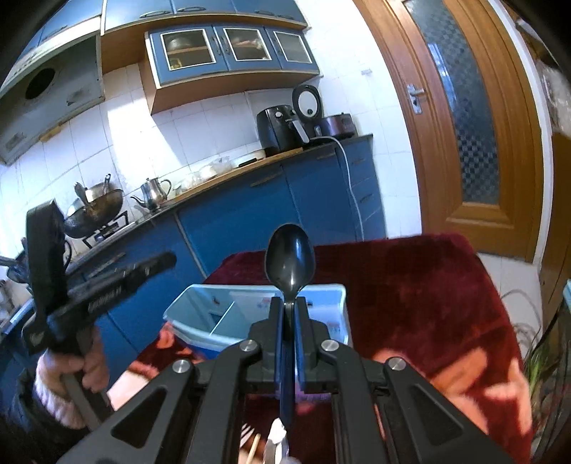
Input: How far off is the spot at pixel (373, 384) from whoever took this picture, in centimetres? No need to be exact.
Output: 6 centimetres
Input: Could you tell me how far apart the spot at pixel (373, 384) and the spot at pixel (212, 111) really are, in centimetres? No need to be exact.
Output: 143 centimetres
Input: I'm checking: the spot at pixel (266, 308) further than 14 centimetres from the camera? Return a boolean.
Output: True
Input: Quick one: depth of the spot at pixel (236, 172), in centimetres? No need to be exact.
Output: 73 centimetres
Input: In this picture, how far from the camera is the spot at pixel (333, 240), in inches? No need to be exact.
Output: 45 inches
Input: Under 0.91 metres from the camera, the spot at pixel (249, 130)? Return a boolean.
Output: False
